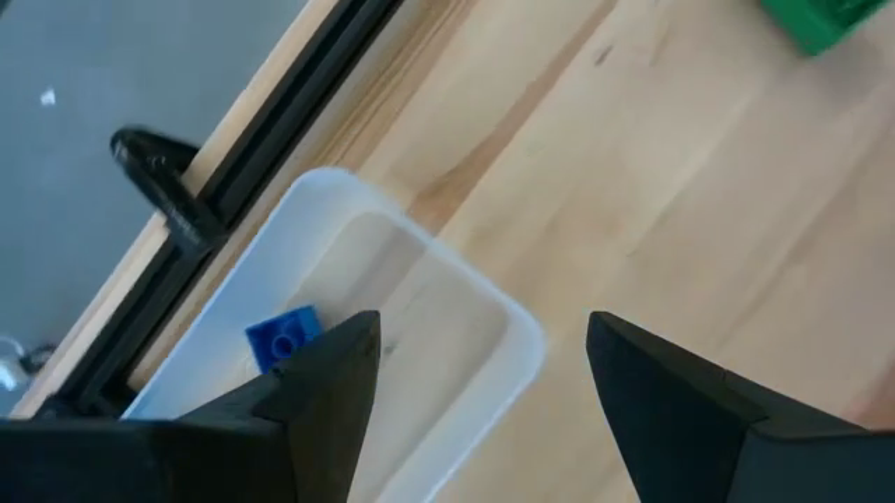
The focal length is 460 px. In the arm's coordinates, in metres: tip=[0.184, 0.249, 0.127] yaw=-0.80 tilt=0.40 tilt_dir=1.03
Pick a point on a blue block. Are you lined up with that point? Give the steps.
Blue block: at (281, 334)
Going straight down, the gripper lands at: (498, 299)
Error right in the image: about -0.111 m
Error up in the image: about -0.017 m
Image right, in the arm's axes = (cos(yaw), sin(yaw)) = (cos(-0.80), sin(-0.80)) = (0.697, -0.717)
Image up, in the arm's axes = (-sin(yaw), cos(yaw)) = (0.717, 0.697)
Move = error right * image right + error up * image up = -0.111 * (0.697, -0.717) + (-0.017) * (0.717, 0.697) = (-0.090, 0.068) m
New position = tip + move = (0.184, 0.249) + (-0.090, 0.068) = (0.094, 0.317) m
Length of the move = sqrt((-0.090)^2 + 0.068^2) = 0.113 m
Lined up (within 0.02 m)? 0.113 >= 0.02, so no
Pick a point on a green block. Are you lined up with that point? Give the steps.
Green block: at (808, 25)
Going straight down, the gripper lands at: (498, 299)
Error right in the image: about 0.154 m
Error up in the image: about 0.135 m
Image right, in the arm's axes = (cos(yaw), sin(yaw)) = (cos(-0.80), sin(-0.80)) = (0.697, -0.717)
Image up, in the arm's axes = (-sin(yaw), cos(yaw)) = (0.717, 0.697)
Move = error right * image right + error up * image up = 0.154 * (0.697, -0.717) + 0.135 * (0.717, 0.697) = (0.204, -0.016) m
New position = tip + move = (0.184, 0.249) + (0.204, -0.016) = (0.388, 0.233) m
Length of the move = sqrt(0.204^2 + (-0.016)^2) = 0.205 m
Lined up (within 0.02 m)? 0.205 >= 0.02, so no
